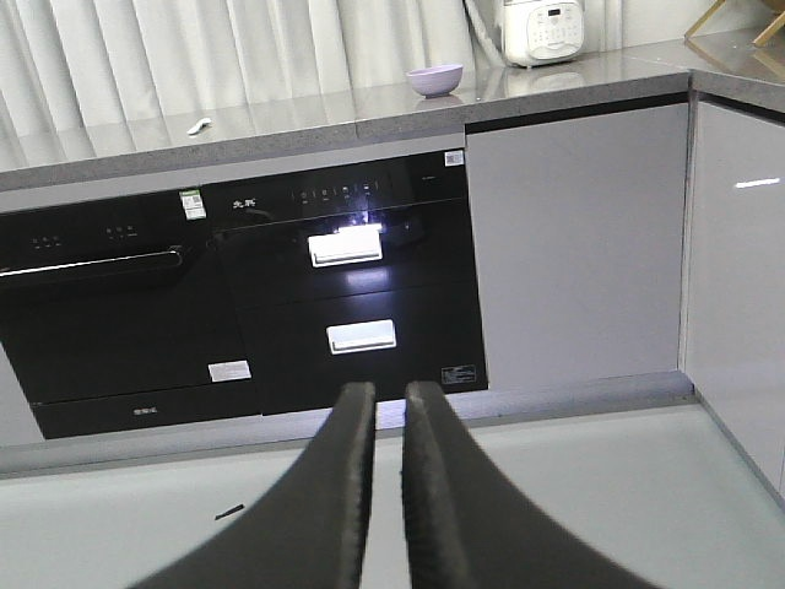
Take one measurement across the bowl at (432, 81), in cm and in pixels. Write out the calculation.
Actual span ~ 11.0 cm
Edges: (412, 85), (460, 76)
Span in the image = sqrt((460 - 412)**2 + (85 - 76)**2) = 49 px
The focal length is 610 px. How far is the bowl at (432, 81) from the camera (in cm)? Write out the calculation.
Depth = focal length * actual span / span in the image = 610 * 11.0 / 49 = 136.9 cm
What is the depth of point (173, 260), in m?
1.38
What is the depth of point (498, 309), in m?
1.45
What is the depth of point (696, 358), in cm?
139.3
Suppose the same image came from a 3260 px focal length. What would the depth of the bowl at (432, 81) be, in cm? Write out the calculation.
Depth = focal length * actual span / span in the image = 3260 * 11.0 / 49 = 731.8 cm
